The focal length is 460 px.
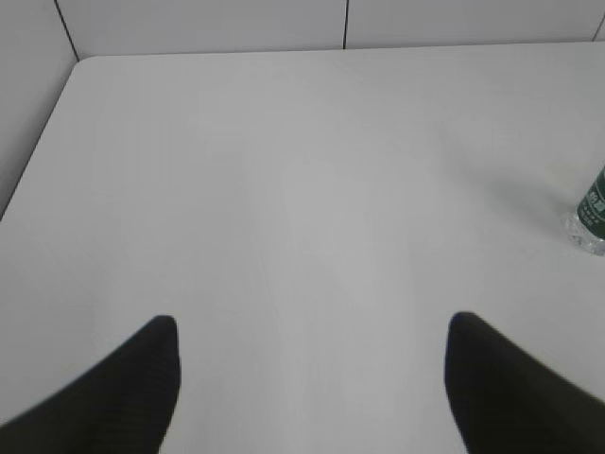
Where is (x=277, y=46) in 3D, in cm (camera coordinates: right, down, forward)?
(-3.9, -25.3, 71.8)

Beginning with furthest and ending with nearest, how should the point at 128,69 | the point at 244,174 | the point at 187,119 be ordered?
the point at 128,69 → the point at 187,119 → the point at 244,174

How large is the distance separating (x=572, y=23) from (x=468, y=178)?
383 mm

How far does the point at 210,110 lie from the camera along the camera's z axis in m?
0.616

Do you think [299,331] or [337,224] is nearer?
[299,331]

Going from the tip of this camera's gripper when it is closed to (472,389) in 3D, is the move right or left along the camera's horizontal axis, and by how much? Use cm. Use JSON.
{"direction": "right", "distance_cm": 3.5}

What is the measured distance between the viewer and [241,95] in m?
0.640

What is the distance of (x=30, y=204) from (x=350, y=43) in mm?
493

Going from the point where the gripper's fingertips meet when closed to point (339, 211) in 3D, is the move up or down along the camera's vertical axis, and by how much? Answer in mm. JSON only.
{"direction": "up", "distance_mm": 35}

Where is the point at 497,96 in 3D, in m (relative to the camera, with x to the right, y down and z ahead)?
(0.263, -0.155, 0.631)

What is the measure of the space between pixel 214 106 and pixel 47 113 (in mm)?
223

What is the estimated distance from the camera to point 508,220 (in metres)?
0.479

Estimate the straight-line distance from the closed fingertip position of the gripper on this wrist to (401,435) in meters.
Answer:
0.263

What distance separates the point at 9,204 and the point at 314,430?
39.6cm

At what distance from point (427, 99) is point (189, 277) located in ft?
1.301

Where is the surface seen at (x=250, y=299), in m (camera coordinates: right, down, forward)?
(-0.046, 0.079, 0.417)

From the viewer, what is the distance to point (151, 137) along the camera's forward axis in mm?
577

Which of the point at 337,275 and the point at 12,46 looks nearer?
the point at 337,275

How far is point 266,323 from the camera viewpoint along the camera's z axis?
401 millimetres

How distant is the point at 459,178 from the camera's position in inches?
20.56

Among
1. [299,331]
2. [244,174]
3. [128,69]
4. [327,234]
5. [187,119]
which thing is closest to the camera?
[299,331]

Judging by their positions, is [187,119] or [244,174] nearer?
[244,174]

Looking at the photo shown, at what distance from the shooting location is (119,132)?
585mm

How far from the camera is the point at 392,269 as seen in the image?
0.439 metres

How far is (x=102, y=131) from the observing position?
1.922 ft

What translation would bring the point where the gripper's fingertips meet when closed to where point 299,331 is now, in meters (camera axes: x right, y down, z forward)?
(-0.006, 0.067, 0.276)

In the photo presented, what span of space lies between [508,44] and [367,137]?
325 mm
